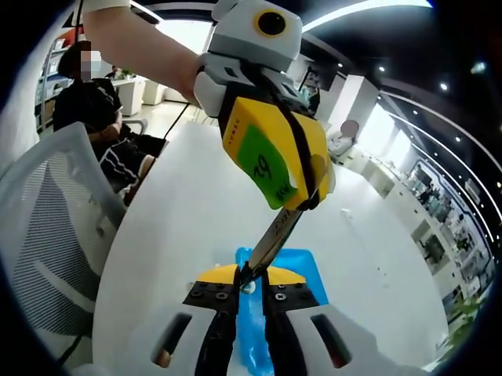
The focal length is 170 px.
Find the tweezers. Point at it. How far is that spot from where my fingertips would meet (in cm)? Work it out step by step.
Where the fingertips would meet: at (256, 268), depth ≈ 12.5 cm
Tweezers: at (274, 233), depth ≈ 7.7 cm
Forward = object depth − fingertip depth = 7.7 − 12.5 = -4.8 cm
Right of the fingertips ≈ 0.7 cm
Down from the fingertips ≈ -4.2 cm
Distance = √(forward² + right² + down²) = √((-4.8)² + 0.7² + (-4.2)²) = 6.4 cm
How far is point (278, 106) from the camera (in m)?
0.074
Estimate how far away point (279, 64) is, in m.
0.108
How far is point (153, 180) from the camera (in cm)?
31.3
